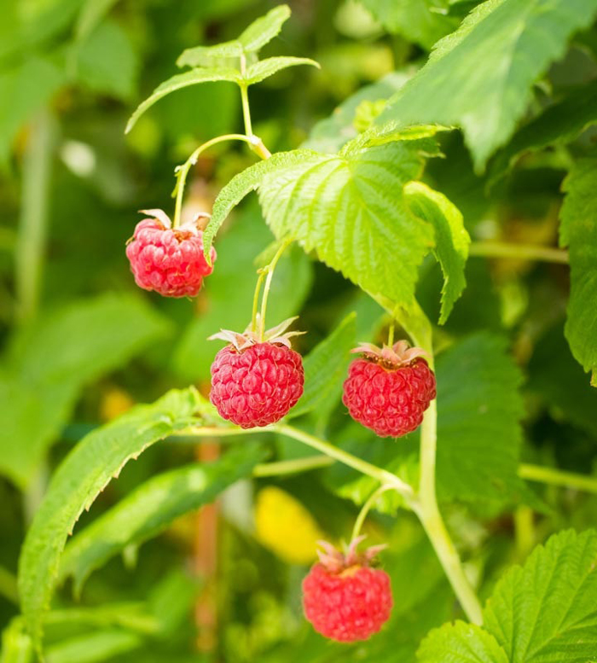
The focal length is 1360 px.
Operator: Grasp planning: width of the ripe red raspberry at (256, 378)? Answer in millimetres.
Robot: 21 mm
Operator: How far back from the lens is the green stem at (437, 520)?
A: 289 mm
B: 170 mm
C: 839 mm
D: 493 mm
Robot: A
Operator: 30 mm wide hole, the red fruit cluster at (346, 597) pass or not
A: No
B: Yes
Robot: B
